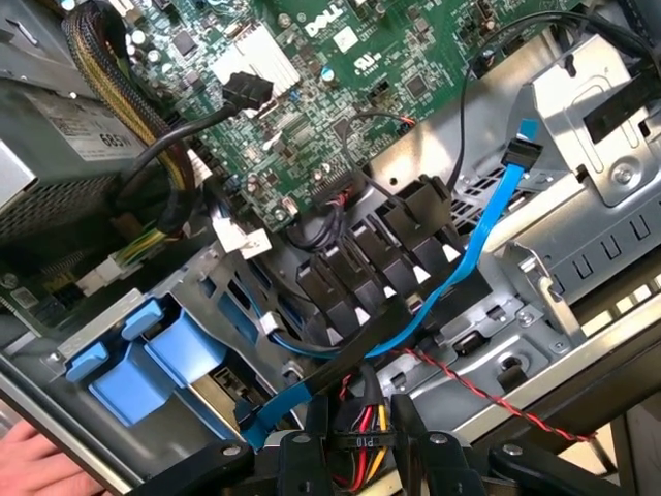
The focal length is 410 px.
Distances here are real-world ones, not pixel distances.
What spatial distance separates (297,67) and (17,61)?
0.158 metres

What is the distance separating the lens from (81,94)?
0.710 feet

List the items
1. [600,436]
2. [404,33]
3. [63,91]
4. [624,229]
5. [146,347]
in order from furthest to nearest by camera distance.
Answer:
[600,436] > [404,33] > [624,229] > [63,91] > [146,347]

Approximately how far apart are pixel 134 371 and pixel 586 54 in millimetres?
266

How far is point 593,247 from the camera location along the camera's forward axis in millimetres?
232

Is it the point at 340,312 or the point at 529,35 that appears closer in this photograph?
the point at 340,312

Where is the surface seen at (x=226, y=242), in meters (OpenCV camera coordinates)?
(-0.061, -0.006, 0.240)

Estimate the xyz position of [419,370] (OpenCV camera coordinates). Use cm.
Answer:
(5.4, 7.0, 24.2)

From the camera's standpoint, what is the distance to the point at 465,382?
7.23 inches

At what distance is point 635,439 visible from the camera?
0.868ft

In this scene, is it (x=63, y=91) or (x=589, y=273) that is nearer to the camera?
(x=63, y=91)

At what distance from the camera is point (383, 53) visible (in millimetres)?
277

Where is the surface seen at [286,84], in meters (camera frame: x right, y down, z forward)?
(-0.029, -0.112, 0.269)

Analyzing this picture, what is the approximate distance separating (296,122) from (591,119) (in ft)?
0.578

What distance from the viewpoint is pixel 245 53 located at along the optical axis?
263 mm

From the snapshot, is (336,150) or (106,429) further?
(336,150)

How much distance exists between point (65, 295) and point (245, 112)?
157 mm

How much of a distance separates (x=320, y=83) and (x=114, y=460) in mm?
248

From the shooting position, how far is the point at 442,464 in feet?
0.284

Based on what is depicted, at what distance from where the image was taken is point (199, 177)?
238 mm

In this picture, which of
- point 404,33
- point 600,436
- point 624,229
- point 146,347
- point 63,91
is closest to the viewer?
point 146,347

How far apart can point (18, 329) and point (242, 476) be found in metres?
0.146

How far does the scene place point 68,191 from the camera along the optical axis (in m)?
0.180
